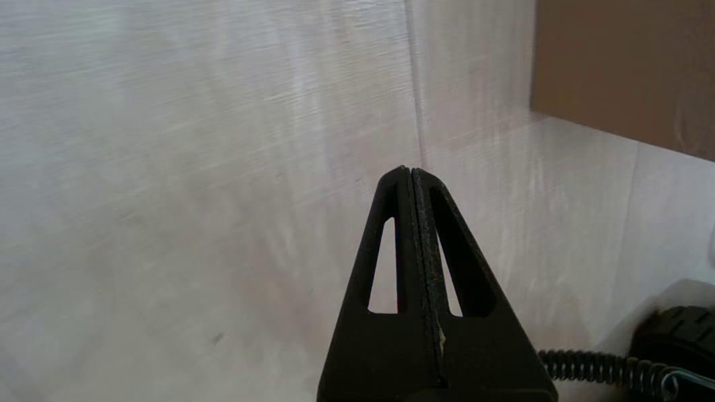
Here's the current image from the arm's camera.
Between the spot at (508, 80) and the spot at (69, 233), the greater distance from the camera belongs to the spot at (508, 80).
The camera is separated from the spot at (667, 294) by 43 centimeters.
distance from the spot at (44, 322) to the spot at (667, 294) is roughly 50 centimeters
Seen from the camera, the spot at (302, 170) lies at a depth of 19 centimeters.
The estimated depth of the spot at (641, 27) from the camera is 19 centimeters.
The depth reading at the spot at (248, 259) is 19 centimeters.
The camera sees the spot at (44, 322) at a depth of 16 centimeters.
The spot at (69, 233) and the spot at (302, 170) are 9 centimeters apart.
